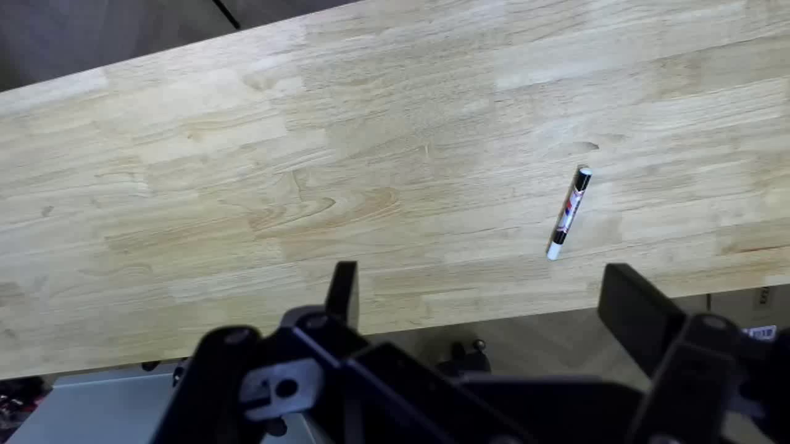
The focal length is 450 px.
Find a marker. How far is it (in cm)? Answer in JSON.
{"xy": [569, 212], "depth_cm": 63.9}
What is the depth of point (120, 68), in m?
0.60
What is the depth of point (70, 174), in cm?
68.9
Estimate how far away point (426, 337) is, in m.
1.82
